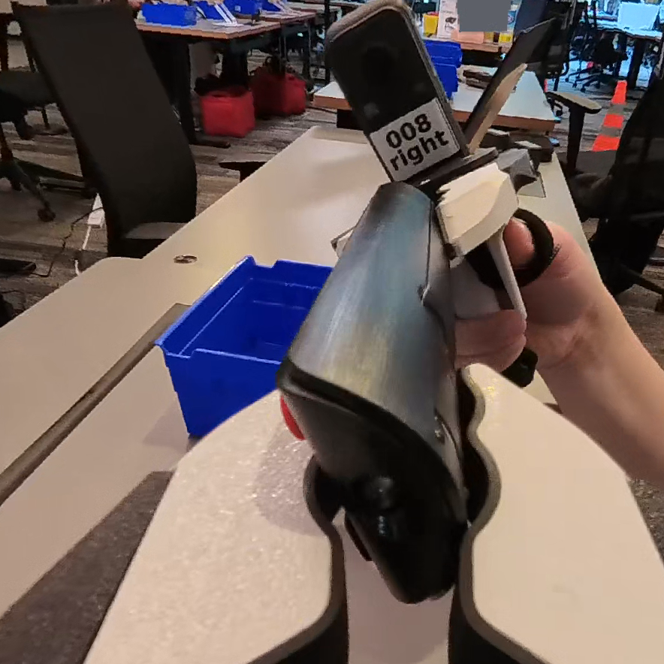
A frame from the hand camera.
From the surface at [137, 528] to the surface at [528, 372] it is 27.0 centimetres.
Seen from the camera, the surface at [528, 372] lies at a depth of 31.8 centimetres.
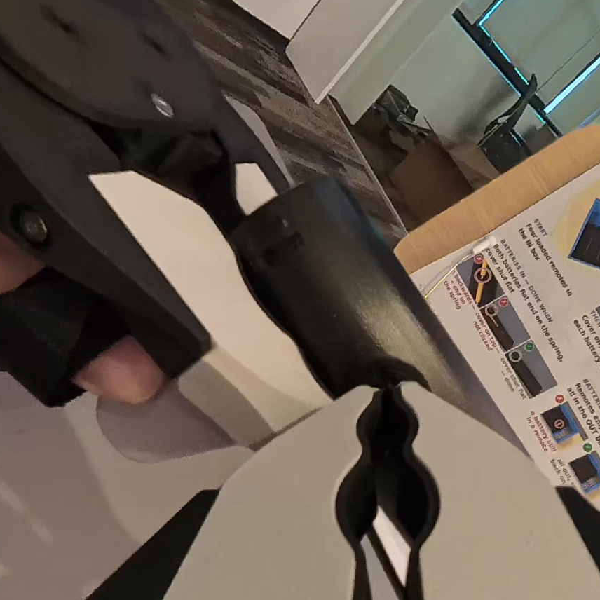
From the surface at [351, 71] to the remote seen at [341, 295] it is 384.4 centimetres.
Seen from the camera, the remote seen at [341, 295] lies at a depth of 14.2 centimetres.
